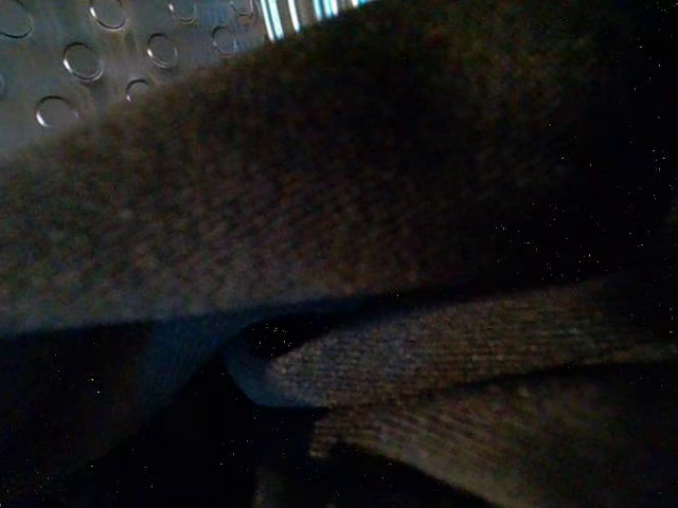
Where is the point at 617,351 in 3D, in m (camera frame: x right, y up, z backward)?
(0.036, -0.013, -0.055)

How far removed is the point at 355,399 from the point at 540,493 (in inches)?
1.01

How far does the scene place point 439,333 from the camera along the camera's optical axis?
5.8 centimetres

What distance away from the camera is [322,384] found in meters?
0.064

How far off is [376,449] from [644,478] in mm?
30

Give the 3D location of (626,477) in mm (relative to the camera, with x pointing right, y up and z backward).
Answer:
(33, -26, -49)

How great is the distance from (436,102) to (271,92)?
0.021 m

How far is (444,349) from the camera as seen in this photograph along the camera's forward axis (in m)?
0.057

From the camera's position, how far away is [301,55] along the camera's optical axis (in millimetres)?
46

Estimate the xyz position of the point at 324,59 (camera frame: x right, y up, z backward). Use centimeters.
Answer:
(-0.2, 2.0, -4.6)

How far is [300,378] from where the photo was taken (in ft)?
0.221

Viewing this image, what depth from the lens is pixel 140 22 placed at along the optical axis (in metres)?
0.204

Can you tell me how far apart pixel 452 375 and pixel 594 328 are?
0.020m

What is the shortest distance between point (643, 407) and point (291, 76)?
56 millimetres

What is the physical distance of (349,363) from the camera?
61 millimetres

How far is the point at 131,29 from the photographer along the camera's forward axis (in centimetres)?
20.2

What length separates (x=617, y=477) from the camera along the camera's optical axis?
4.9 centimetres

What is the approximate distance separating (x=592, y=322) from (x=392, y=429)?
31mm
